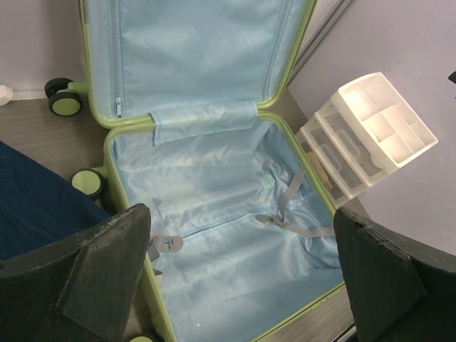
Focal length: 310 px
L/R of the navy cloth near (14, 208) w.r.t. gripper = Left.
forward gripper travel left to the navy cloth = 5 inches.
